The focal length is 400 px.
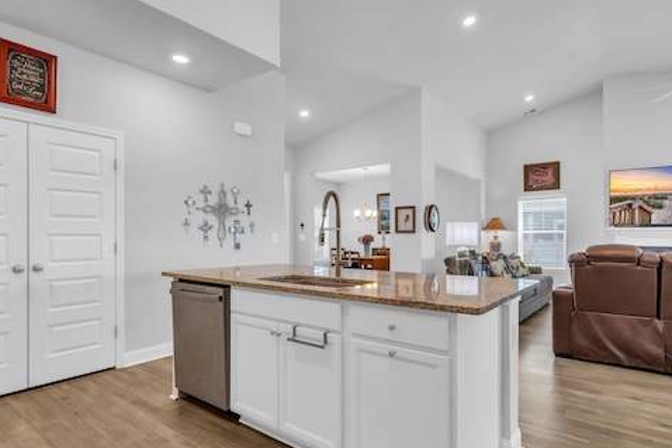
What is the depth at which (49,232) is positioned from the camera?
10.3 feet

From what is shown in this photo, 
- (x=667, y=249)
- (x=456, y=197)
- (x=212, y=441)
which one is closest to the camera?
(x=212, y=441)

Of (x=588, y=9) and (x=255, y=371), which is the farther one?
(x=588, y=9)

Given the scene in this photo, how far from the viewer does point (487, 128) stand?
8.63 metres

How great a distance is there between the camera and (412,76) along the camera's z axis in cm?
575

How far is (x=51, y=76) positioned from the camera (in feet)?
10.3

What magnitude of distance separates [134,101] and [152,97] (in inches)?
7.0

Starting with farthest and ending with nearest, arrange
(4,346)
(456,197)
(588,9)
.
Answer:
(456,197), (588,9), (4,346)

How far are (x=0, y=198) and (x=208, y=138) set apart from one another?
6.04ft

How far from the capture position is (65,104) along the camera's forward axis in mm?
3254

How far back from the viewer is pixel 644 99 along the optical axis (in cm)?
671

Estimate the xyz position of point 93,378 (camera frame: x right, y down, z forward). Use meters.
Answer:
(-1.96, 1.25, 3.23)

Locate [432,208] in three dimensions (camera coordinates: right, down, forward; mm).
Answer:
(1486, -228, 6215)

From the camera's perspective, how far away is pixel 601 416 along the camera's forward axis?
2.46 meters

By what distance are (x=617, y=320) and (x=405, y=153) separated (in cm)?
372

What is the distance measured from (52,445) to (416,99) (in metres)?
5.74

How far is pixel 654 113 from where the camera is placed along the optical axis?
6648 millimetres

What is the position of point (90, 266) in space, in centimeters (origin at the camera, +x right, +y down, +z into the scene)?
(-202, 35, 336)

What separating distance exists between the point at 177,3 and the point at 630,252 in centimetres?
394

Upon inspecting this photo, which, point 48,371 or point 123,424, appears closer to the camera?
point 123,424

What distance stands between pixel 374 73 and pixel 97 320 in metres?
4.37

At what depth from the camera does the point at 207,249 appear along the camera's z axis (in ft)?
13.8

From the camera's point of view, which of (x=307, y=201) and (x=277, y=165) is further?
(x=307, y=201)
